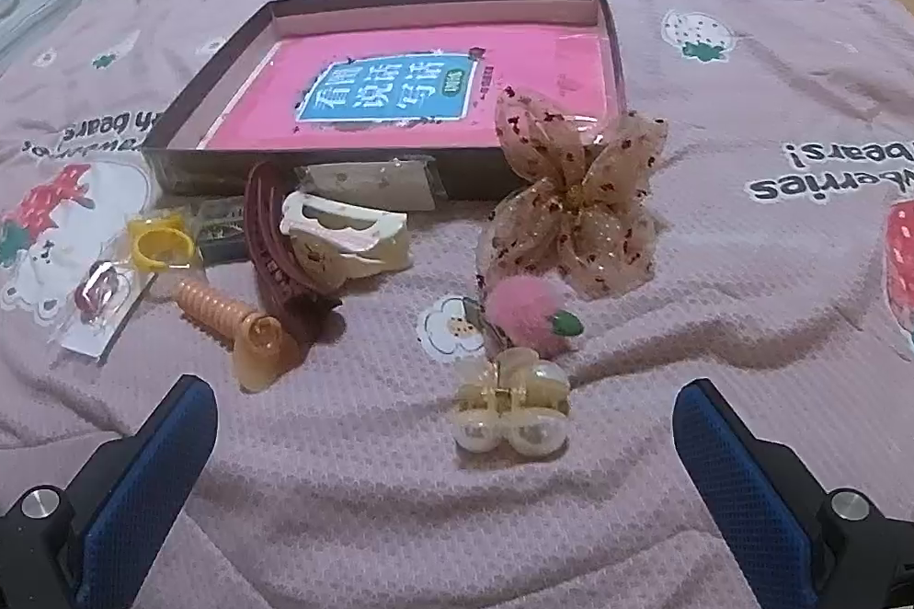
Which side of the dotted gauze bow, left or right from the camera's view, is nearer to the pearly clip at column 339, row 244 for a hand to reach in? left
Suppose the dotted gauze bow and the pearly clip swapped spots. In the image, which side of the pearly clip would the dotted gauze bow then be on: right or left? left
